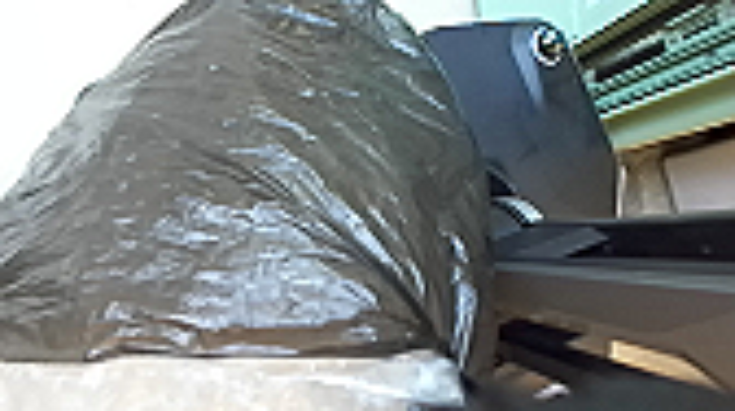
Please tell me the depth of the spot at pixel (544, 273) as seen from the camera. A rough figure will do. approx. 0.19 m
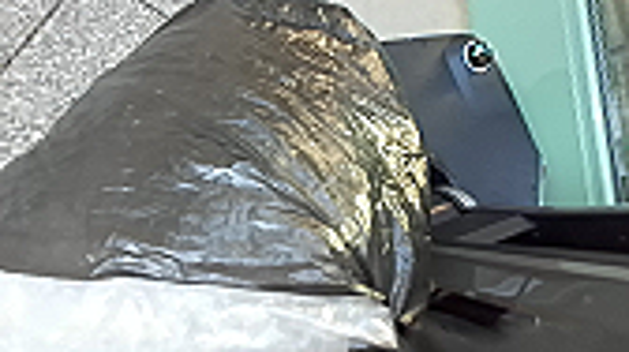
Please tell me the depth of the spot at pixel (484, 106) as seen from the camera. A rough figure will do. approx. 0.58 m
